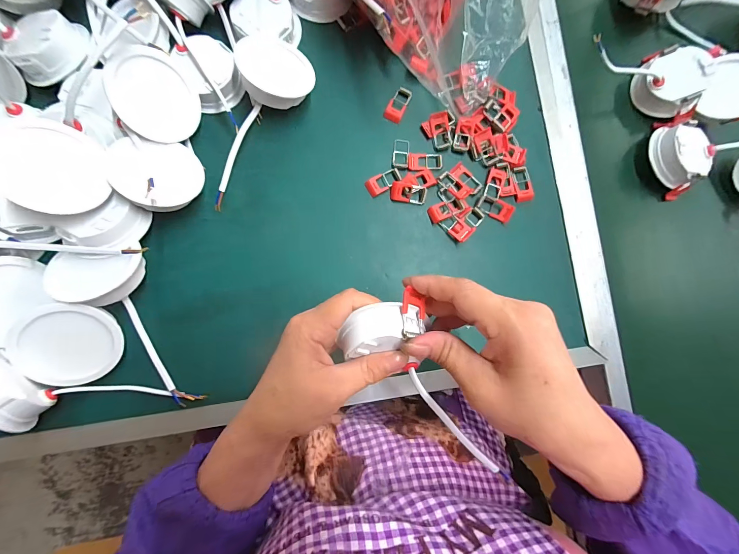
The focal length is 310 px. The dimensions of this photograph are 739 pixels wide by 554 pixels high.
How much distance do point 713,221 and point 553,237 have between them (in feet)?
0.688

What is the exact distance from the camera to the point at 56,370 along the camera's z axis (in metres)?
0.259

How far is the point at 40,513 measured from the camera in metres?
0.985

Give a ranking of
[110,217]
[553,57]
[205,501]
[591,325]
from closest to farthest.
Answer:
1. [205,501]
2. [110,217]
3. [591,325]
4. [553,57]

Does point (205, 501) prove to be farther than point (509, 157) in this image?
No

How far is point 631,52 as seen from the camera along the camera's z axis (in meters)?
0.384

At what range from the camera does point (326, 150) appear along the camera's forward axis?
0.319m

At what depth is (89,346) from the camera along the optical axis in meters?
0.262

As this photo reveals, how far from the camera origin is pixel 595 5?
1.307ft

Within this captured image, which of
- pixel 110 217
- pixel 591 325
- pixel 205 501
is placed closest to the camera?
pixel 205 501

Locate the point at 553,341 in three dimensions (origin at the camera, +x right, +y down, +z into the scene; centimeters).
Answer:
(9.9, 3.4, 16.9)

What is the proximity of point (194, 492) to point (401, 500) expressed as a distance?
0.469ft

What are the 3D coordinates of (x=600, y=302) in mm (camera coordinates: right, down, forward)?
(244, 26, 332)

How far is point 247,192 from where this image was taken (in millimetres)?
307

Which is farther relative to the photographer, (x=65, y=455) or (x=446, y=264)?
(x=65, y=455)

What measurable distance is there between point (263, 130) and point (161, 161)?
0.095 m

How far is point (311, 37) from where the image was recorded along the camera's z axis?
336 mm

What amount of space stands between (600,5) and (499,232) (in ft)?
1.084

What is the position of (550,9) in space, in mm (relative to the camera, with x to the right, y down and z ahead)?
(207, -306, 360)

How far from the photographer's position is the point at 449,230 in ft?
1.054

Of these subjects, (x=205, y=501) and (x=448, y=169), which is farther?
(x=448, y=169)

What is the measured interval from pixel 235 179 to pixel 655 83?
0.465 m

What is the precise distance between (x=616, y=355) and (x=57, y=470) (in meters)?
1.530
